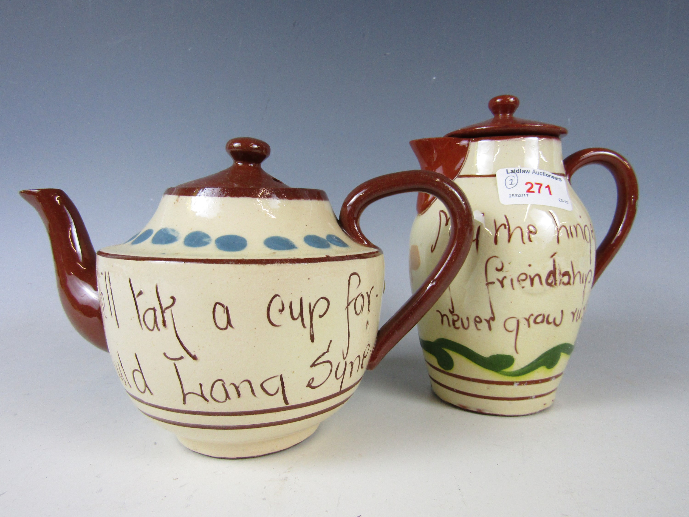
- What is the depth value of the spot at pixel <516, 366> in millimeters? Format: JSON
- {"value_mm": 389}
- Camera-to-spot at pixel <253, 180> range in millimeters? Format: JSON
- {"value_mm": 338}
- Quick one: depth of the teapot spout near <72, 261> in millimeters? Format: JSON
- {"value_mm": 356}
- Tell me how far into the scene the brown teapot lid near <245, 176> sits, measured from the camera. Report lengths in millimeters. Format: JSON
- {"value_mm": 339}
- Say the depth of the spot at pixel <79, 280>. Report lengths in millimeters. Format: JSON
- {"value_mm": 353}
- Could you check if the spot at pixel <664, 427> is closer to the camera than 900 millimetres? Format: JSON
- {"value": true}
